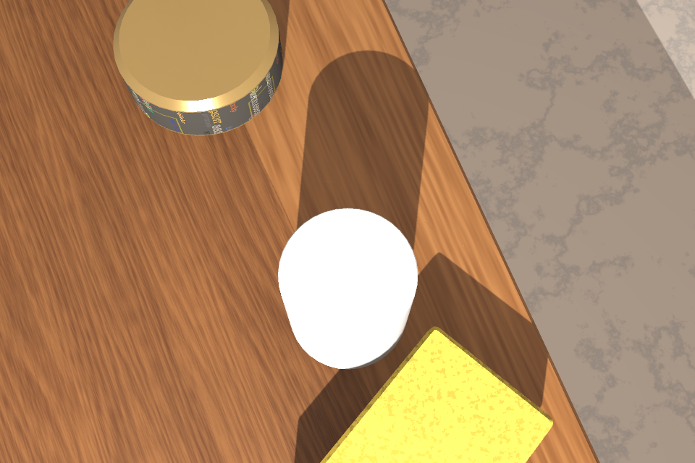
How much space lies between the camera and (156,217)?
414mm

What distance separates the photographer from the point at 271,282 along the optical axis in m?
0.403

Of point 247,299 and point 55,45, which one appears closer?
point 247,299

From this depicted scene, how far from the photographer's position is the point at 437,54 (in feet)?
4.413

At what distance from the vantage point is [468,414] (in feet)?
1.158

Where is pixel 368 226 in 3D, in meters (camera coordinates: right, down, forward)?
(0.009, -0.002, 0.341)

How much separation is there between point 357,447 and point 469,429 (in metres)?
0.050

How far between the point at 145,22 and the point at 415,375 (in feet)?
0.734

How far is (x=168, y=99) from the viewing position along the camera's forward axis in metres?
0.397

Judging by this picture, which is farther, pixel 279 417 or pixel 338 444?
pixel 279 417

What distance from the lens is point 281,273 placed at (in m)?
0.334

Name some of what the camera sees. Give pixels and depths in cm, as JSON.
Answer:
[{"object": "cylinder", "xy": [347, 286], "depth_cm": 33.2}]

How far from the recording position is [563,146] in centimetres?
129.0

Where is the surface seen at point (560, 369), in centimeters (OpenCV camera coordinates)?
(31.1, 20.1, 117.4)

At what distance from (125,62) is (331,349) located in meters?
0.181

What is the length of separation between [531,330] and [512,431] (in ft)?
0.203

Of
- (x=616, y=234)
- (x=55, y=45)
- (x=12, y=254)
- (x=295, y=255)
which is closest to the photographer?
(x=295, y=255)

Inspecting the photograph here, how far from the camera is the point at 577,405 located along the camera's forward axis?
3.795 feet
